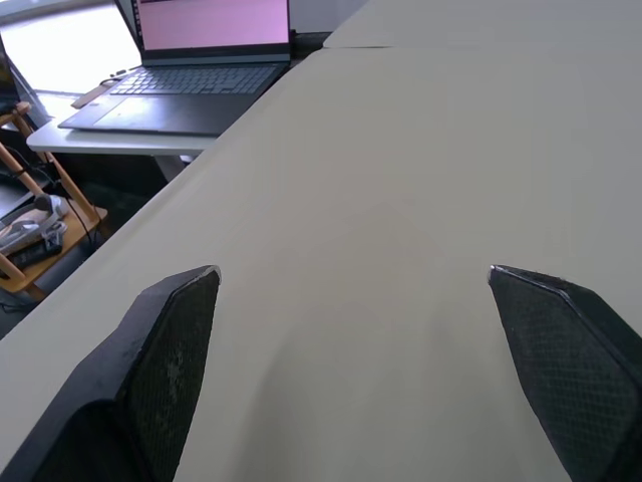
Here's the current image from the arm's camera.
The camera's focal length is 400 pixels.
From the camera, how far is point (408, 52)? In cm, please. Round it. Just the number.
31
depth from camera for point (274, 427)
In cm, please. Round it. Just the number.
11
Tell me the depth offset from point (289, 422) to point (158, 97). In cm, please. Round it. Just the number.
53
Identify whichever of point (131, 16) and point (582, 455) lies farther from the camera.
point (131, 16)
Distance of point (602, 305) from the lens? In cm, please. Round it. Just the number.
7
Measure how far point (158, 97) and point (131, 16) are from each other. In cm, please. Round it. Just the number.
34
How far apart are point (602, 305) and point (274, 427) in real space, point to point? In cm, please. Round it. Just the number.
9
